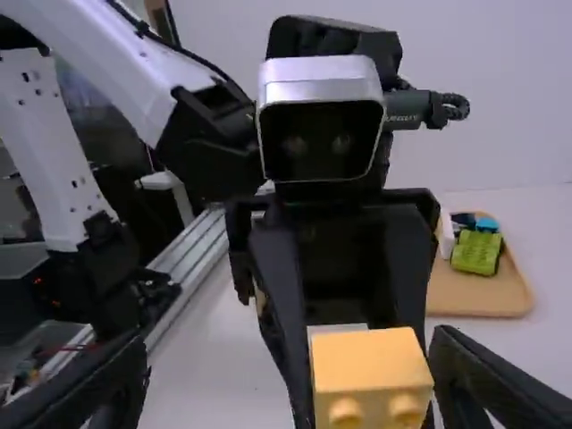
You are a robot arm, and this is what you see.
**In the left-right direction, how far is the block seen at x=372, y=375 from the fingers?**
Right: 22 mm

